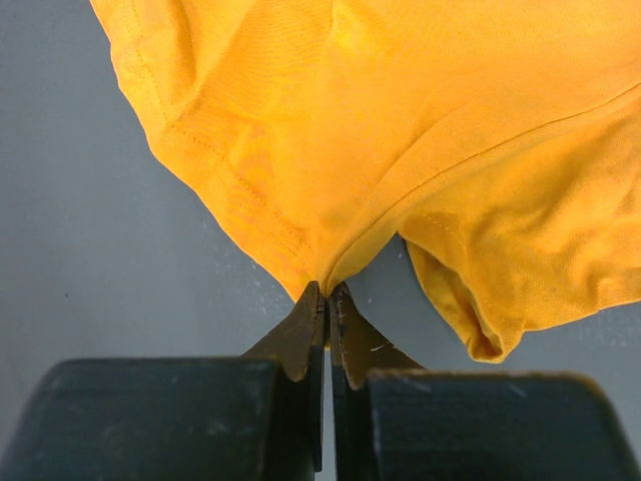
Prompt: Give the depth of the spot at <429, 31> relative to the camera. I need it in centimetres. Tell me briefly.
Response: Roughly 12.4 centimeters from the viewpoint.

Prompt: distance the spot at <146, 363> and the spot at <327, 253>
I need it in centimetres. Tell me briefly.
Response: My estimate is 11.5 centimeters.

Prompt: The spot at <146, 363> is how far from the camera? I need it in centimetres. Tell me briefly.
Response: Depth: 3.5 centimeters.

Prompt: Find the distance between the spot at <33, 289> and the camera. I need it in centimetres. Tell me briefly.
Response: I'd estimate 21.4 centimeters.

